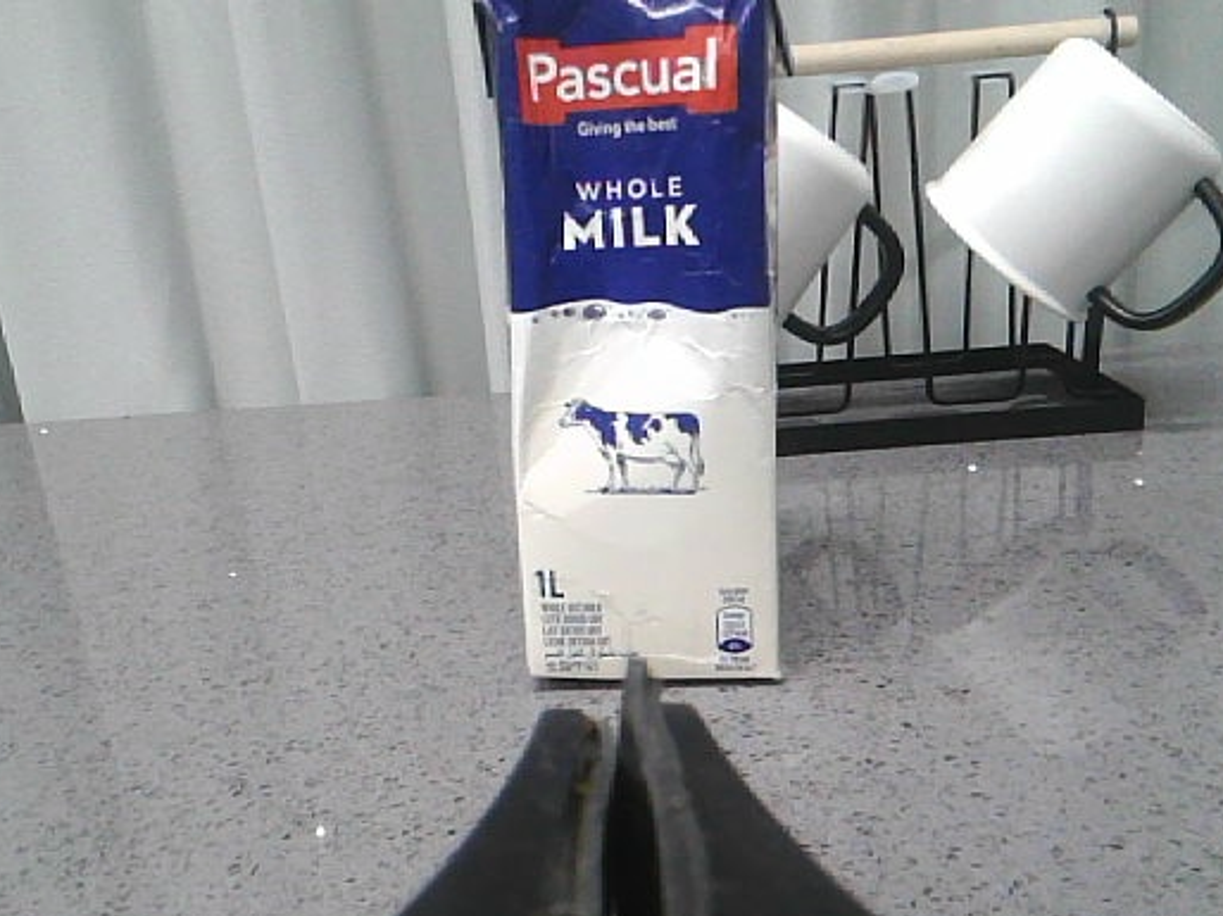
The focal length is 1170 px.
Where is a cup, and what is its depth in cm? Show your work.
Location: (1088, 165)
Opposite edges: (1001, 109), (1205, 299)
Span in pixels = √((1205 - 1001)² + (299 - 109)²) = 279 px
True span ≈ 11.8 cm
Distance = focal length · true span / span in pixels = 1170 · 11.8 / 279 = 49.5 cm
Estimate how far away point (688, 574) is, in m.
0.33
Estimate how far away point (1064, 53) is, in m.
0.49
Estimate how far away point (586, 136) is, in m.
0.30
